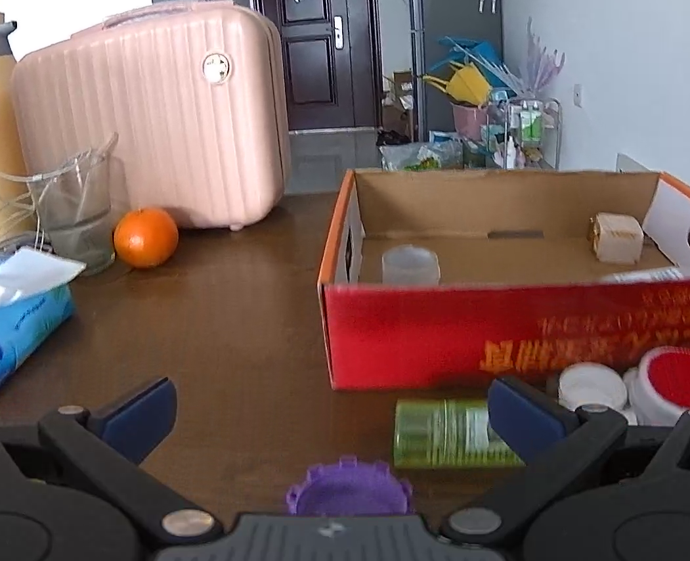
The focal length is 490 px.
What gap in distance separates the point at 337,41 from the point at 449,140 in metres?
2.225

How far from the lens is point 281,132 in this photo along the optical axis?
0.514m

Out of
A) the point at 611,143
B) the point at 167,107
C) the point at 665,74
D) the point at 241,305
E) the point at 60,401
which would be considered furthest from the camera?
the point at 611,143

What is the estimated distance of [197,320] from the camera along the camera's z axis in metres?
0.369

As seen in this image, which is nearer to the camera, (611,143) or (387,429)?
(387,429)

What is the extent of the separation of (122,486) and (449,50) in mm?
2939

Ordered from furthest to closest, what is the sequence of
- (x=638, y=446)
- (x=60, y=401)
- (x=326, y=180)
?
(x=326, y=180) → (x=60, y=401) → (x=638, y=446)

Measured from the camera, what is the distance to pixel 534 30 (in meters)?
2.073

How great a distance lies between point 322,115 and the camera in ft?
15.201

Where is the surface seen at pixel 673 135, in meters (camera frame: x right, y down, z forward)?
(0.887, -0.376, 1.061)

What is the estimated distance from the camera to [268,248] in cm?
47.8

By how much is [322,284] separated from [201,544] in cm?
20.3

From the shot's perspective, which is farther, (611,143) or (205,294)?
(611,143)

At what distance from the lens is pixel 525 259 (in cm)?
42.2

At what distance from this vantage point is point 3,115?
1.534ft

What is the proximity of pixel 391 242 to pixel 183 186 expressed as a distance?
0.222 m

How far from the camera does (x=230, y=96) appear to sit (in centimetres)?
44.3

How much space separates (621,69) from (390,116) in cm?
301.0

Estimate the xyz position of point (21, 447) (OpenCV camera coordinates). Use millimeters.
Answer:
(-64, 34, 78)

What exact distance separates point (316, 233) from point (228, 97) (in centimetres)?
16.4

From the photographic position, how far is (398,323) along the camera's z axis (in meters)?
0.260

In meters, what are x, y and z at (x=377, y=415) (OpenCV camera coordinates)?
(0.019, 0.076, 0.269)

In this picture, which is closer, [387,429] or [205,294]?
[387,429]
